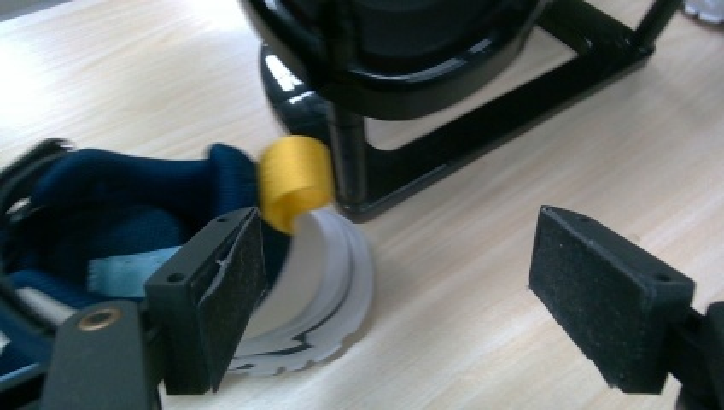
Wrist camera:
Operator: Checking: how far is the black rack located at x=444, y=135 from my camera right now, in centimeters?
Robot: From the viewpoint of this photo, the black rack located at x=444, y=135 is 23.8 centimeters away.
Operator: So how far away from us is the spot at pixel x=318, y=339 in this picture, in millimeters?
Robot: The range from the camera to the spot at pixel x=318, y=339 is 172 millimeters.
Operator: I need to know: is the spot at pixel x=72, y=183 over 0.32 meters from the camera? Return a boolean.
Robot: false
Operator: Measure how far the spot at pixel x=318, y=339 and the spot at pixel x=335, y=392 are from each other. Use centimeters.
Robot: The distance of the spot at pixel x=318, y=339 from the spot at pixel x=335, y=392 is about 2.8 centimeters.
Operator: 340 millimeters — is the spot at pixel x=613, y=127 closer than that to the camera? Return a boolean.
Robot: true
